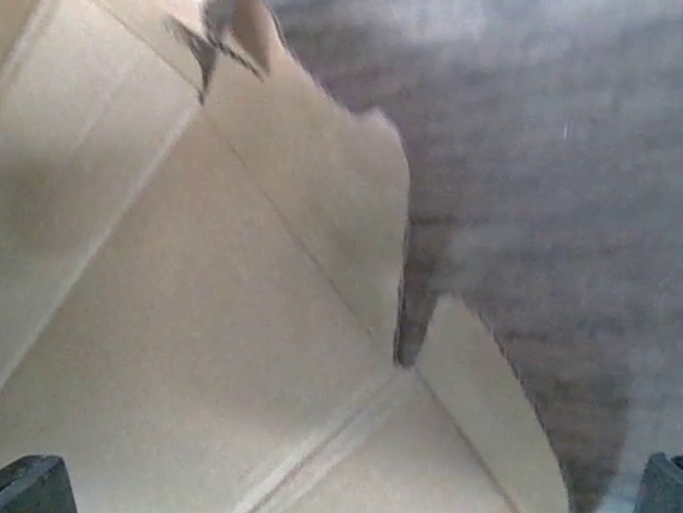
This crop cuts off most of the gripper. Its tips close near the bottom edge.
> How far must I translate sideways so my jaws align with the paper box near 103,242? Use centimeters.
About 7.3 centimeters left, I think.
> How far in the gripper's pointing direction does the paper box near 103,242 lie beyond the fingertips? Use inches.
4.1 inches more.
